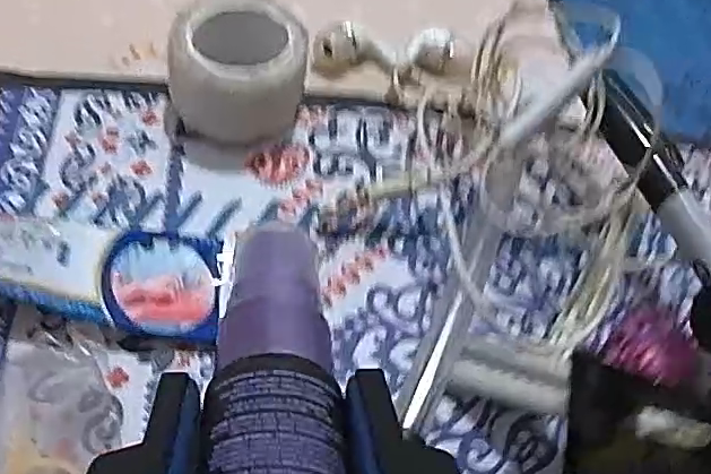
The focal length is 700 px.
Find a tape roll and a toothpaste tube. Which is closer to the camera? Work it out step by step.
Tape roll: pixel (239, 49), depth ≈ 18.1 cm
Toothpaste tube: pixel (157, 283), depth ≈ 15.4 cm
Compare the depths: 15.4 < 18.1
Closer: toothpaste tube
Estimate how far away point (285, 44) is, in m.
0.179
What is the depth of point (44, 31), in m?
0.203
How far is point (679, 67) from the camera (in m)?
0.236
